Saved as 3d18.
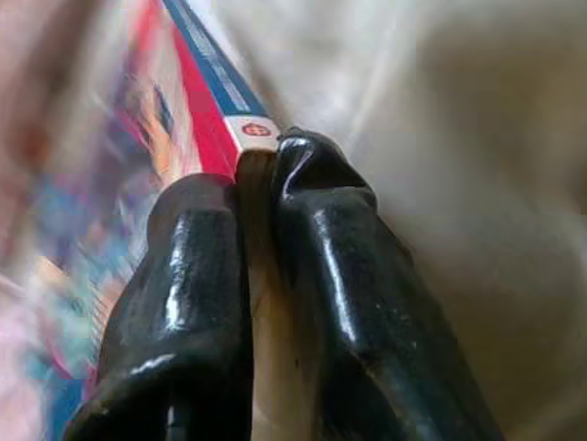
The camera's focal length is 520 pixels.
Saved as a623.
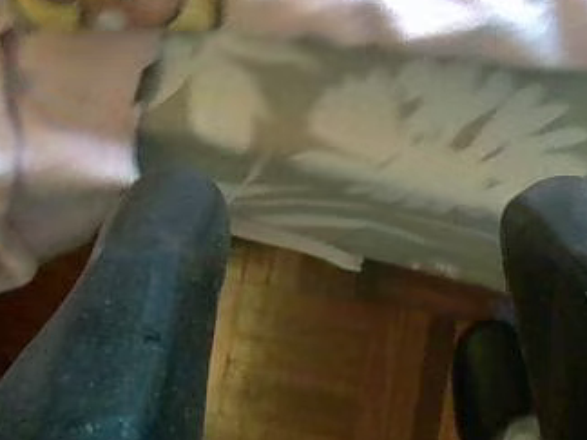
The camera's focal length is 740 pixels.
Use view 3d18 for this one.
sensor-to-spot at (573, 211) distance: 11 centimetres.
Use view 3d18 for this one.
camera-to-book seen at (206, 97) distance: 13 centimetres.
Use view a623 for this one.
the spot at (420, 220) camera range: 31 centimetres.
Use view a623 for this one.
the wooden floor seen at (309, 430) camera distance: 73 centimetres.
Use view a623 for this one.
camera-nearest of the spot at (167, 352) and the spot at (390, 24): The spot at (167, 352).
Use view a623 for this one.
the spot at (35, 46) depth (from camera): 26 centimetres.
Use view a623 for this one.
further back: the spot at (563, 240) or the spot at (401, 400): The spot at (401, 400).
